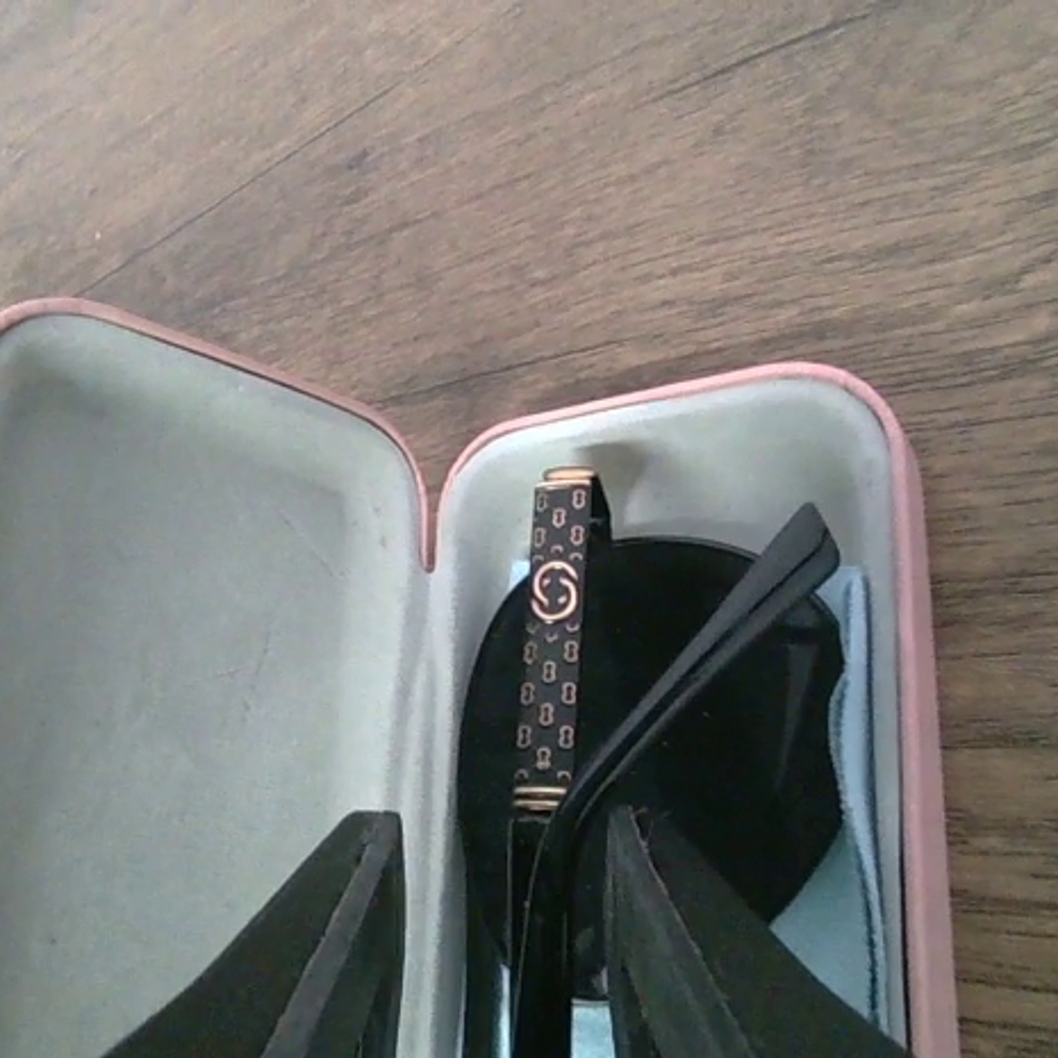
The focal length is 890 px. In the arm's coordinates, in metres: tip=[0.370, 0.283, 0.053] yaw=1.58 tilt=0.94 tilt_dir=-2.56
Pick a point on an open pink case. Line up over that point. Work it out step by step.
Open pink case: at (153, 683)
Going straight down, the gripper lands at: (538, 865)
Gap right in the image ~ -0.041 m
Gap up in the image ~ 0.020 m
Image right, in the arm's axes = (cos(yaw), sin(yaw)) = (cos(1.58), sin(1.58)) = (-0.009, 1.000)
Image up, in the arm's axes = (-sin(yaw), cos(yaw)) = (-1.000, -0.009)
Move = gap right * image right + gap up * image up = -0.041 * (-0.009, 1.000) + 0.020 * (-1.000, -0.009) = (-0.020, -0.041) m
Target = tip + move = (0.370, 0.283) + (-0.020, -0.041) = (0.350, 0.242) m
Distance to move = sqrt((-0.020)**2 + (-0.041)**2) = 0.046 m
Lined up to begin with (within 0.02 m)? 0.046 >= 0.02, so no
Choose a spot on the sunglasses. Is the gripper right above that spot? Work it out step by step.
Sunglasses: at (722, 797)
Going straight down, the gripper lands at: (538, 865)
Gap right in the image ~ 0.014 m
Gap up in the image ~ 0.008 m
Image right, in the arm's axes = (cos(yaw), sin(yaw)) = (cos(1.58), sin(1.58)) = (-0.009, 1.000)
Image up, in the arm's axes = (-sin(yaw), cos(yaw)) = (-1.000, -0.009)
Move = gap right * image right + gap up * image up = 0.014 * (-0.009, 1.000) + 0.008 * (-1.000, -0.009) = (-0.008, 0.014) m
Target = tip + move = (0.370, 0.283) + (-0.008, 0.014) = (0.362, 0.297) m
Distance to move = sqrt((-0.008)**2 + 0.014**2) = 0.016 m
Lined up (within 0.02 m)? 0.016 < 0.02, so yes
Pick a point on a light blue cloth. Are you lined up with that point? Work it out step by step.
Light blue cloth: at (858, 751)
Going straight down, the gripper lands at: (538, 865)
Gap right in the image ~ 0.032 m
Gap up in the image ~ 0.012 m
Image right, in the arm's axes = (cos(yaw), sin(yaw)) = (cos(1.58), sin(1.58)) = (-0.009, 1.000)
Image up, in the arm's axes = (-sin(yaw), cos(yaw)) = (-1.000, -0.009)
Move = gap right * image right + gap up * image up = 0.032 * (-0.009, 1.000) + 0.012 * (-1.000, -0.009) = (-0.012, 0.032) m
Target = tip + move = (0.370, 0.283) + (-0.012, 0.032) = (0.358, 0.315) m
Distance to move = sqrt((-0.012)**2 + 0.032**2) = 0.034 m
Lined up (within 0.02 m)? 0.034 >= 0.02, so no
